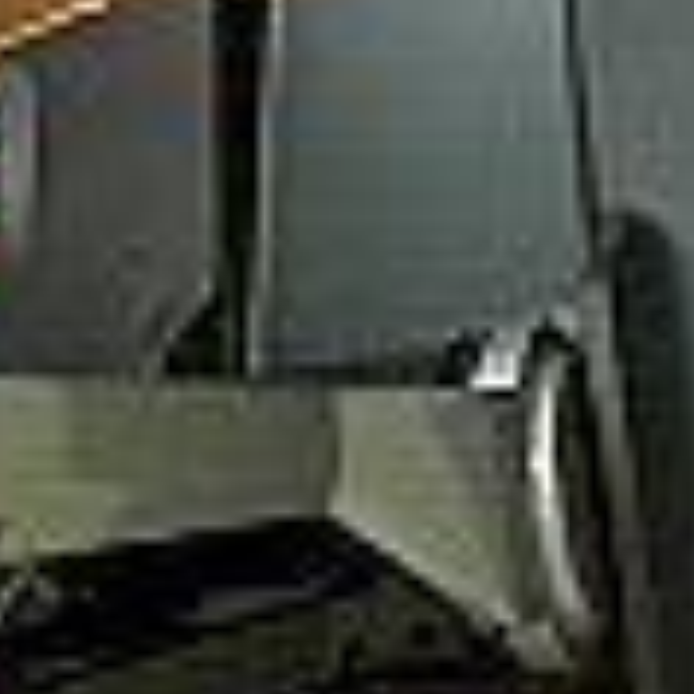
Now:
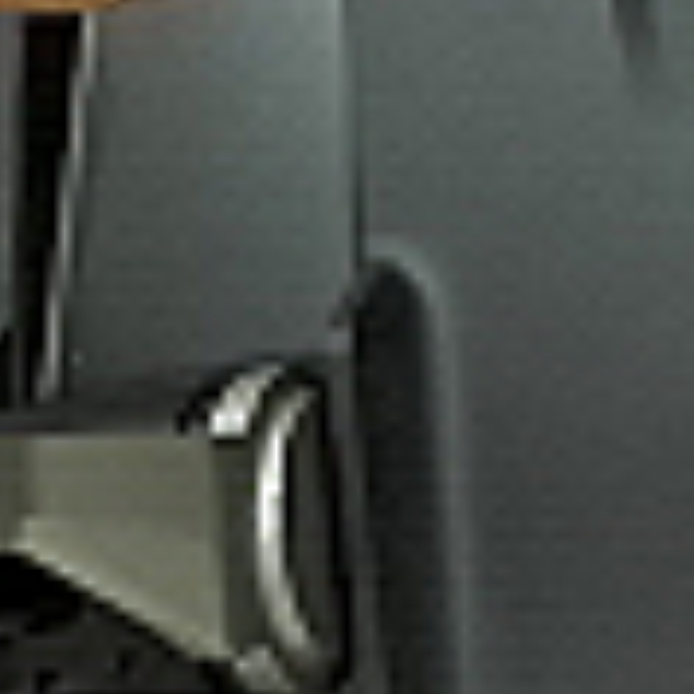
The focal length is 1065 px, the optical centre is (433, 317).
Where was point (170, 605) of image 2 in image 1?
[464, 572]
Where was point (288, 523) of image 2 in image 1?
[562, 487]
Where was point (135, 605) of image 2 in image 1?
[430, 571]
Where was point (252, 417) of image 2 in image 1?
[522, 372]
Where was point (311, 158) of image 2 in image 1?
[527, 110]
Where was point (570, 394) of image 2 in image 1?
out of view
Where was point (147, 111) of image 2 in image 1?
[343, 70]
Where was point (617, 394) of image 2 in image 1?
out of view
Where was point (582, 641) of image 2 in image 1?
out of view
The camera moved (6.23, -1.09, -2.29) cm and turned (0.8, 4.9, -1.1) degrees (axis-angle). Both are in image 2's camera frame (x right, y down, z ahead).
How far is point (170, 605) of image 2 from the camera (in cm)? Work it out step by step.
In image 1: (464, 572)
Lens distortion: small
Corrected for the turn = (464, 572) rotated by (-0.8, -4.9, 1.1) degrees = (368, 588)
Disparity in x = 368 - 170 = 198 px
Pixels from centre = 368 - 433 = -65 px
Depth = (focal length × move right - pixels from centre × move ahead) / disparity = (1065 × 6.23 - (-65) × (-2.29)) / 198 = (6634.95 - 148.85) / 198 = 6486.1 / 198 = 32.8 cm
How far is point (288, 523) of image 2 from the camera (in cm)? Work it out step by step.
In image 1: (562, 487)
Lens distortion: small
Corrected for the turn = (562, 487) rotated by (-0.8, -4.9, 1.1) degrees = (467, 503)
Disparity in x = 467 - 288 = 179 px
Pixels from centre = 467 - 433 = 34 px
Depth = (focal length × move right - pixels from centre × move ahead) / disparity = (1065 × 6.23 - 34 × (-2.29)) / 179 = (6634.95 - (-77.86)) / 179 = 6712.81 / 179 = 37.5 cm
